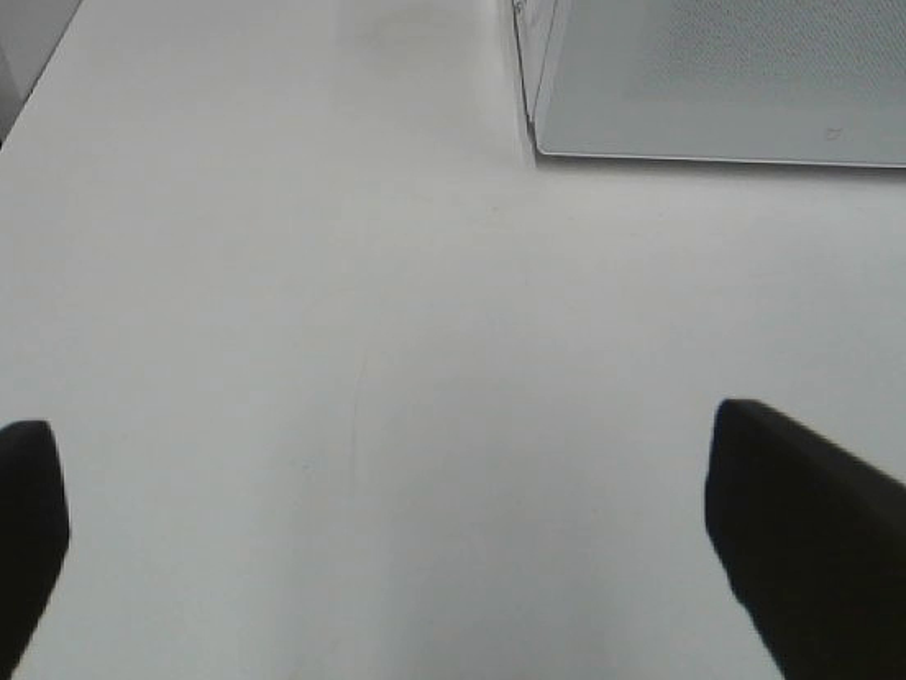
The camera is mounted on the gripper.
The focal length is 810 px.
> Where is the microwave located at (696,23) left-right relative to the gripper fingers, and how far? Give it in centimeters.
To line the gripper up with the microwave located at (696,23), it needs to move 17.8 cm right.
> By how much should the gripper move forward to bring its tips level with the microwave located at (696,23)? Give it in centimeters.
Measured along the approach axis, the fingertips are short of the microwave located at (696,23) by 35.4 cm.
